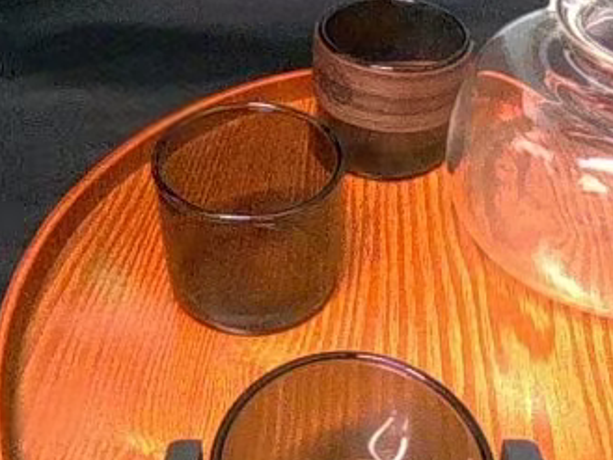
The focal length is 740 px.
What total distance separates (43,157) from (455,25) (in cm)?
20.3

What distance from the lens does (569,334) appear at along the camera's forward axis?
0.271 meters

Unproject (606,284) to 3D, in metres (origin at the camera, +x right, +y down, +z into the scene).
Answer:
(0.107, 0.019, 0.257)

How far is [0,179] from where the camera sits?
342 mm

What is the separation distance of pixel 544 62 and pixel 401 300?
104 mm

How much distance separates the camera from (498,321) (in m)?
0.276

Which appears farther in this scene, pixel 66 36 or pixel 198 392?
pixel 66 36

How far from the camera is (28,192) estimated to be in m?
0.335

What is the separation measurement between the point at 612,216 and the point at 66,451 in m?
0.196

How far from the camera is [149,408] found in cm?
24.5

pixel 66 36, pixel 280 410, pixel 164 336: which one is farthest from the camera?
pixel 66 36

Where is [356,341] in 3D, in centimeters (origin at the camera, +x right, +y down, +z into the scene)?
(1.9, 4.1, 26.9)

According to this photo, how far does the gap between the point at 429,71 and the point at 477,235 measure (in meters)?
0.070

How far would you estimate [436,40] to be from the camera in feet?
1.128

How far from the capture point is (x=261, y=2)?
479 mm

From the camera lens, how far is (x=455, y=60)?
304mm

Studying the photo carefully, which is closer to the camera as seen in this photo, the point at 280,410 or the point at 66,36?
the point at 280,410

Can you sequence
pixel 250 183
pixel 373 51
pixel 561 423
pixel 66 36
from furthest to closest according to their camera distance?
1. pixel 66 36
2. pixel 373 51
3. pixel 250 183
4. pixel 561 423

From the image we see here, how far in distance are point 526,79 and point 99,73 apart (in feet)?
0.801

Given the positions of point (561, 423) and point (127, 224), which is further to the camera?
point (127, 224)

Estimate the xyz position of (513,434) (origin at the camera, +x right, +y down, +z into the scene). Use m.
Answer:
(0.068, 0.068, 0.239)

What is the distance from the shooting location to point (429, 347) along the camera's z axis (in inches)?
10.50

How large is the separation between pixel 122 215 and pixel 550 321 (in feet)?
0.596
